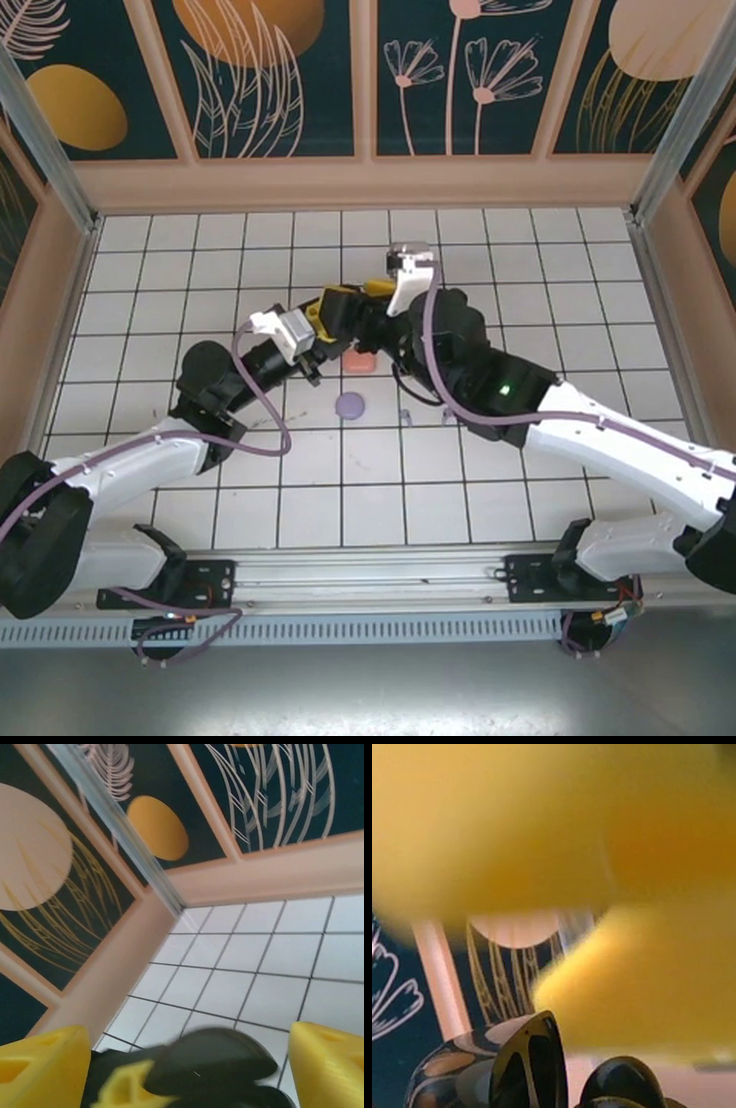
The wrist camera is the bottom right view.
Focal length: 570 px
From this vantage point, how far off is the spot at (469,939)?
74.1cm
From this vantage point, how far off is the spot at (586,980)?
10.6cm
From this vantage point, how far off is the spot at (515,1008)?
78.6cm
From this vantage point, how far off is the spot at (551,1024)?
9.6cm
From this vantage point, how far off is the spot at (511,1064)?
7.5cm
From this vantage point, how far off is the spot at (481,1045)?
7.7cm
